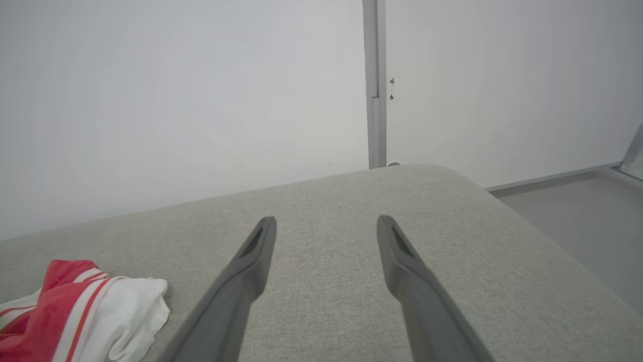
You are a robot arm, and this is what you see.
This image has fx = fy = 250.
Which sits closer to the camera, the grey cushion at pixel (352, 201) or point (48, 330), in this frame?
Point (48, 330).
